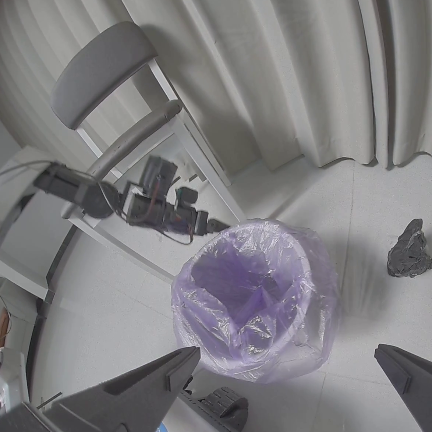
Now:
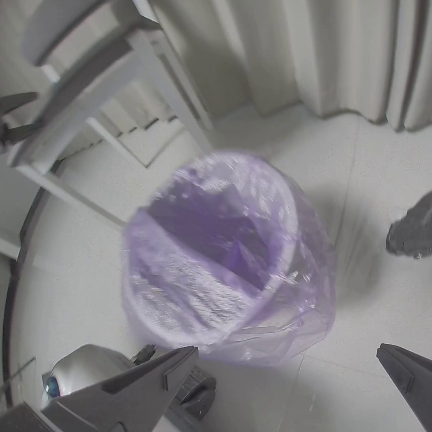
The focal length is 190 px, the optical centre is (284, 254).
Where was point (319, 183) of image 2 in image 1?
[325, 225]
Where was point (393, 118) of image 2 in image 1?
[382, 158]
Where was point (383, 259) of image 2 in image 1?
[388, 283]
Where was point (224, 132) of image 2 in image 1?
[240, 188]
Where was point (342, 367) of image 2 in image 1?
[361, 381]
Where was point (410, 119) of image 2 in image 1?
[397, 156]
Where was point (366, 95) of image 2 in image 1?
[356, 143]
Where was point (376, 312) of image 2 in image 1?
[386, 329]
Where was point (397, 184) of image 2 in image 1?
[392, 216]
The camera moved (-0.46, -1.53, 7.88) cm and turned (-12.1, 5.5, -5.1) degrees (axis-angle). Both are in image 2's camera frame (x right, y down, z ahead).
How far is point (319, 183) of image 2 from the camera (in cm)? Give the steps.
Same point in image 1: (325, 225)
Lens distortion: small
With the camera's turn undone = (325, 225) rotated by (12.1, -5.5, 5.1) degrees = (312, 186)
Disparity in x = 312 − 319 = -7 px, too small to triangulate
Estimated depth ≈ 45.0 cm
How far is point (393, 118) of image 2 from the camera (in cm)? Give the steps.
Same point in image 1: (382, 158)
Lens distortion: too large to triangulate
Estimated depth ≈ 42.2 cm
